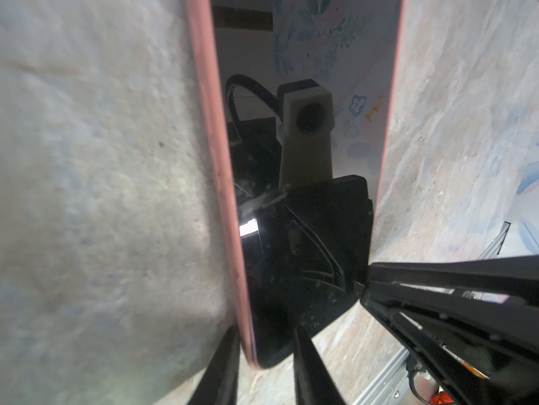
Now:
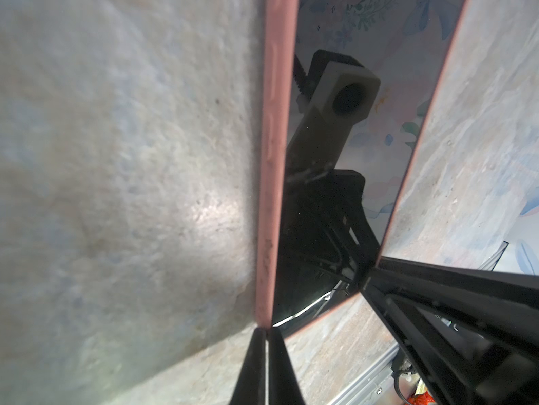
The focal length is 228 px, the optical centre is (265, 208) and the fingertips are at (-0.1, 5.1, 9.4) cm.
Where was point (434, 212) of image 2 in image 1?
[420, 208]
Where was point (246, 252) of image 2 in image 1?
[219, 280]
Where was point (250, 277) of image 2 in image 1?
[228, 303]
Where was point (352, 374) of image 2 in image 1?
[362, 382]
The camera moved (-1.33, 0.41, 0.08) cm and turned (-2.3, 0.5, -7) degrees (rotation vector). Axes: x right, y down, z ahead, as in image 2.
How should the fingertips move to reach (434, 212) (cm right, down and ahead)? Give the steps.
Match in image 1: (420, 208)
Lens distortion: small
Corrected for the turn = (420, 208) rotated by (2.3, -0.5, 7) degrees = (416, 218)
Shift in x = 416 − 434 = -18 px
Pixels from centre = 416 − 265 = 151 px
Depth = (focal length × move right − pixels from centre × move ahead) ÷ shift = (228 × (-1.33) − 151 × 0.08) ÷ (-18) = (-303.24 − 12.08) ÷ (-18) = -315.32 ÷ (-18) = 17.5 cm
Right of the camera = (x − centre x) × depth ÷ focal length = (434 − 265) × 17.5 ÷ 228 = 13.0 cm
Down from the camera = (y − centre y) × depth ÷ focal length = (212 − 208) × 17.5 ÷ 228 = 0.3 cm
Offset = (right, down, depth) − fingertips = (13.0, 0.3, 17.5) − (-0.1, 5.1, 9.4) = (13.1, -4.8, 8.1) cm
Between the fingers? no
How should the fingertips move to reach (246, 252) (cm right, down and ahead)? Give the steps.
Match in image 1: (219, 280)
Lens distortion: small
Corrected for the turn = (219, 280) rotated by (2.3, -0.5, 7) degrees = (210, 264)
Shift in x = 210 − 246 = -36 px
Pixels from centre = 210 − 265 = -55 px
Depth = (focal length × move right − pixels from centre × move ahead) ÷ shift = (228 × (-1.33) − (-55) × 0.08) ÷ (-36) = (-303.24 − (-4.4)) ÷ (-36) = -298.84 ÷ (-36) = 8.3 cm
Right of the camera = (x − centre x) × depth ÷ focal length = (246 − 265) × 8.3 ÷ 228 = -0.7 cm
Down from the camera = (y − centre y) × depth ÷ focal length = (252 − 208) × 8.3 ÷ 228 = 1.6 cm
Offset = (right, down, depth) − fingertips = (-0.7, 1.6, 8.3) − (-0.1, 5.1, 9.4) = (-0.6, -3.5, -1.1) cm
Between the fingers? no
